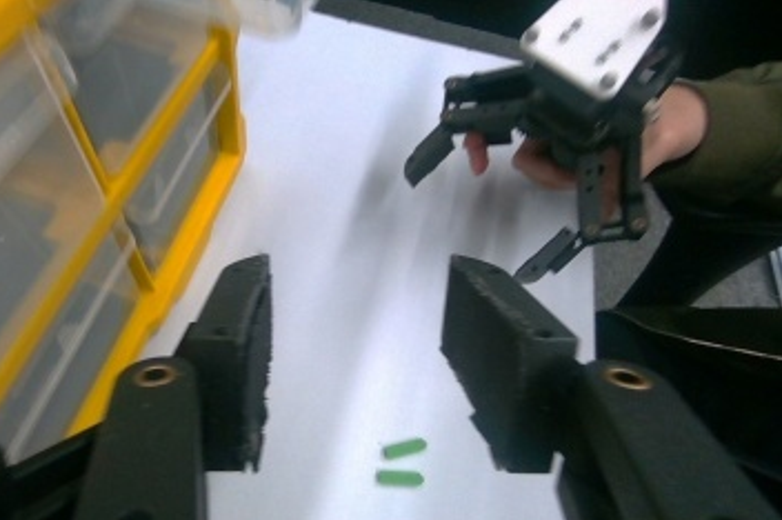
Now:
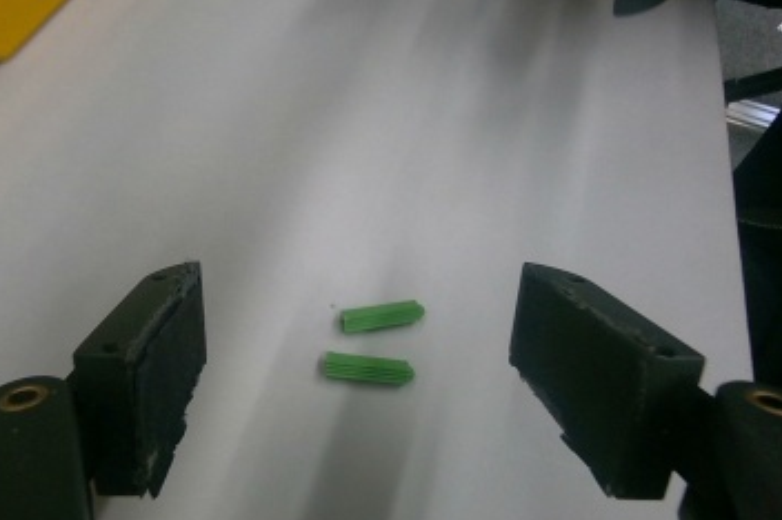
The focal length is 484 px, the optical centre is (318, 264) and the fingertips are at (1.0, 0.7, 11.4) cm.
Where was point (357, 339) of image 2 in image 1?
[393, 461]
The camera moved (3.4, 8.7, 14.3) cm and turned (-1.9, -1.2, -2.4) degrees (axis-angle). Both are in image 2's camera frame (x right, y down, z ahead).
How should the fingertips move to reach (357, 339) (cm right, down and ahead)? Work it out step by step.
Match in image 1: (393, 461)
Lens distortion: small
Without the rotation = (393, 461) rotated by (1.9, 1.2, 2.4) degrees = (394, 446)
Disparity in y = 446 - 339 = 107 px
Pixels from centre = 446 - 264 = 182 px
Depth = (focal length * move down - pixels from centre * move ahead) / disparity = (484 * 8.7 - 182 * 14.3) / 107 = (4210.8 - 2602.6) / 107 = 1608.2 / 107 = 15.0 cm
Right of the camera = (x - centre x) * depth / focal length = (357 - 318) * 15.0 / 484 = 1.2 cm
Down from the camera = (y - centre y) * depth / focal length = (339 - 264) * 15.0 / 484 = 2.3 cm
From the fingertips = (right, down, depth) - fingertips = (1.2, 2.3, 15.0) - (1.0, 0.7, 11.4) = (0.2, 1.6, 3.6) cm
Is that point where the fingertips would close? no
